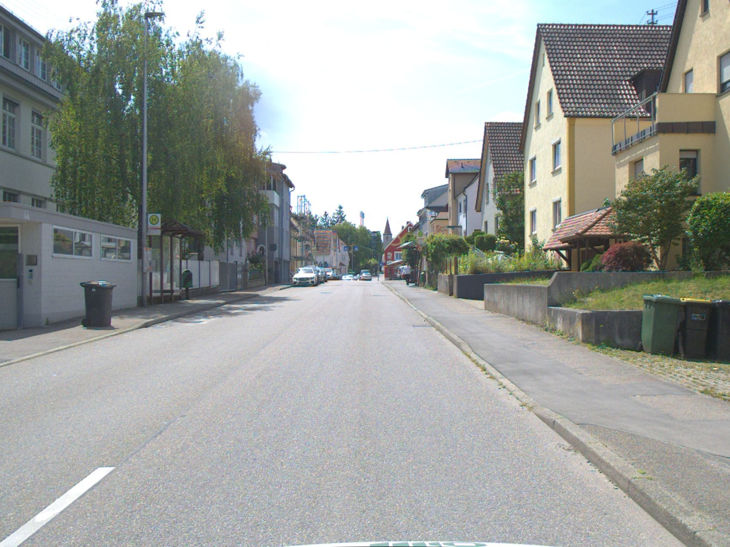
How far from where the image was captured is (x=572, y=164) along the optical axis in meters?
34.5

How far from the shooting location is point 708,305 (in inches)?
532

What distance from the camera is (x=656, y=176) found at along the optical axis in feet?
66.5

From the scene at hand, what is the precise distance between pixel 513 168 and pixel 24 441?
146 feet

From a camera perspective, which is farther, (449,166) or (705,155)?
(449,166)

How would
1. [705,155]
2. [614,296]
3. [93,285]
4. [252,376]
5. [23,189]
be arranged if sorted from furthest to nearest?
[23,189] → [705,155] → [93,285] → [614,296] → [252,376]

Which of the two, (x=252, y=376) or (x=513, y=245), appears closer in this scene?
(x=252, y=376)

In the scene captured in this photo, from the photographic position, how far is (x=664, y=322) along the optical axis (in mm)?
13430

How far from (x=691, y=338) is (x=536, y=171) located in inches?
1097

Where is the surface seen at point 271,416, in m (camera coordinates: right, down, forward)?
(-0.92, 1.34, 7.27)

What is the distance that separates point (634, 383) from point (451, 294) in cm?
2453

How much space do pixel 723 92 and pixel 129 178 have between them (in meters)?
20.1

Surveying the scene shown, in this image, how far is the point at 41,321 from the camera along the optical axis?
1821 cm

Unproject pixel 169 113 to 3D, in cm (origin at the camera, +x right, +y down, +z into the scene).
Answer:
(-754, -588, 2864)

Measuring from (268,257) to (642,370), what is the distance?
56.1 metres

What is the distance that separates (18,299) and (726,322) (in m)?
15.9

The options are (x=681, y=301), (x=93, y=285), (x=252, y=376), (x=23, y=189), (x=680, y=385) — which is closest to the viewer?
(x=680, y=385)

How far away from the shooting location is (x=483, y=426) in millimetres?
6964

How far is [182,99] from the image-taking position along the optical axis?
27.5 meters

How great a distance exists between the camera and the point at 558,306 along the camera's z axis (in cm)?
1532

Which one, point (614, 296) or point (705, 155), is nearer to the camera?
point (614, 296)

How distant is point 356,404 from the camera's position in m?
8.02

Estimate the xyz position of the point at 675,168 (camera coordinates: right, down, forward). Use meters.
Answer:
(8.96, -2.87, 20.94)
